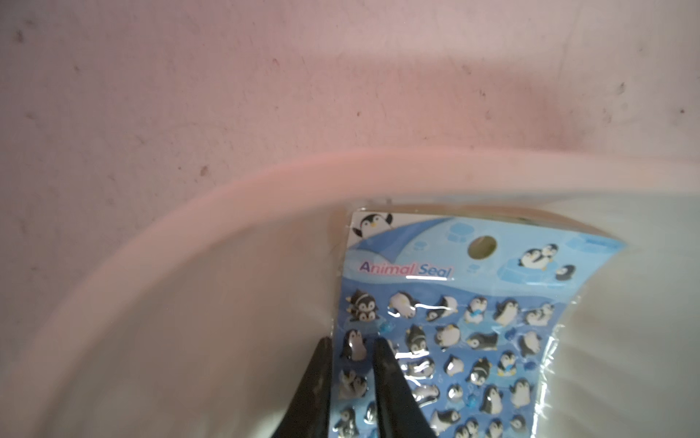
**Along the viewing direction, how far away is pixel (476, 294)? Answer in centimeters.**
9.4 cm.

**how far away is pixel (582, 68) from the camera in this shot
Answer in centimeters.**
10.8 cm.

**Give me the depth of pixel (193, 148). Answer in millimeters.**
84 mm.

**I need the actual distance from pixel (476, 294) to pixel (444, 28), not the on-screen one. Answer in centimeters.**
9.8 cm.

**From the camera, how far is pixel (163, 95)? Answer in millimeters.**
81 mm.

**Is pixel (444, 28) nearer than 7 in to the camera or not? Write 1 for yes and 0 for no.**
1

